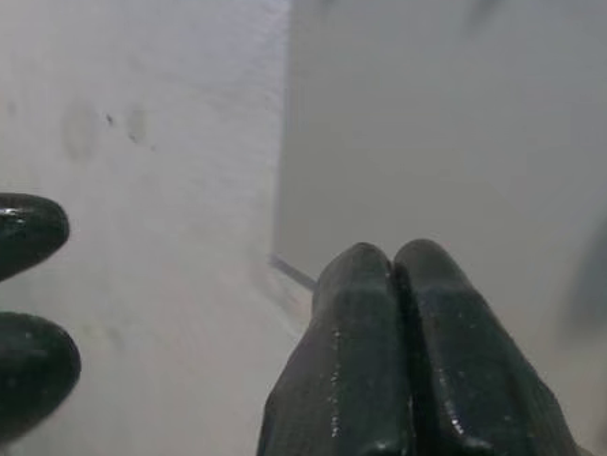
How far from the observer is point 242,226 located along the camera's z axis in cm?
30.0

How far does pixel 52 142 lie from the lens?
0.54 metres

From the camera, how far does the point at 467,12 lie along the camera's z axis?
16.6 cm

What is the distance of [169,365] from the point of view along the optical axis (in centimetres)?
42.0

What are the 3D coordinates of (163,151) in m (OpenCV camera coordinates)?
(-0.088, -0.048, 0.359)

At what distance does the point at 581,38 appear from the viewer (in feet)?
0.46

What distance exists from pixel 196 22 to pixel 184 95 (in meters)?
0.04

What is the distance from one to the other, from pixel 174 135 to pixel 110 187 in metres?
0.13

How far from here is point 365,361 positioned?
0.06m

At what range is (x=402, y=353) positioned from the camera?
66mm

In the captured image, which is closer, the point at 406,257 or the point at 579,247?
the point at 406,257

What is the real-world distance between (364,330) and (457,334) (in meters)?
0.01

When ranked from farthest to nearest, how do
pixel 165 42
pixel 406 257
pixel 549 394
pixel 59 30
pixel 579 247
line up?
pixel 59 30
pixel 165 42
pixel 579 247
pixel 406 257
pixel 549 394

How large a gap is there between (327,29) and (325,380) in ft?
0.61

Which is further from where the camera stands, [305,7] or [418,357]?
[305,7]

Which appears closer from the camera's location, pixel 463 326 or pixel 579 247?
pixel 463 326

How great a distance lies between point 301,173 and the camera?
25.1 centimetres

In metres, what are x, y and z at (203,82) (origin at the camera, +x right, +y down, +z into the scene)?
(-0.054, -0.079, 0.306)

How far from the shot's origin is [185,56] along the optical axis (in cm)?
31.5

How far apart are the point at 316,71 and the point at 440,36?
0.218 ft

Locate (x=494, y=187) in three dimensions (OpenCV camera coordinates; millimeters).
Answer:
(60, -13, 169)

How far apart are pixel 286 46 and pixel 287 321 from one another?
13.3cm

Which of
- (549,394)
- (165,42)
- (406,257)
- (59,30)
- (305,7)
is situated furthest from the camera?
(59,30)
